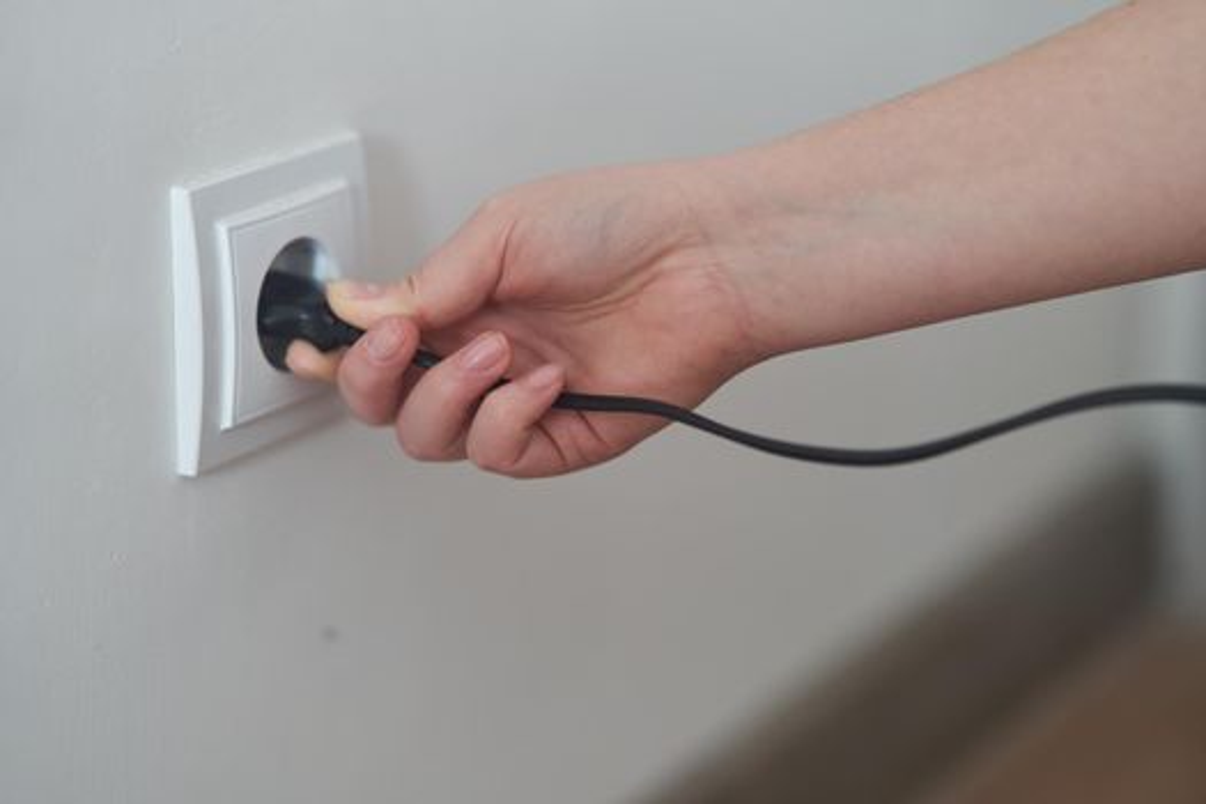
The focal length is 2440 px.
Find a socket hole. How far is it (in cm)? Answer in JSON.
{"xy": [290, 290], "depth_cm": 71.2}
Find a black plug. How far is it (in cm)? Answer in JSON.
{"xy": [297, 318], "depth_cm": 70.4}
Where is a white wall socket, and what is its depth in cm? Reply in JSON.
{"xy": [230, 292], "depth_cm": 68.6}
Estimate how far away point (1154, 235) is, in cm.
69.4
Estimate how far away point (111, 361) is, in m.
0.666
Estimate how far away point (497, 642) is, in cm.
83.2
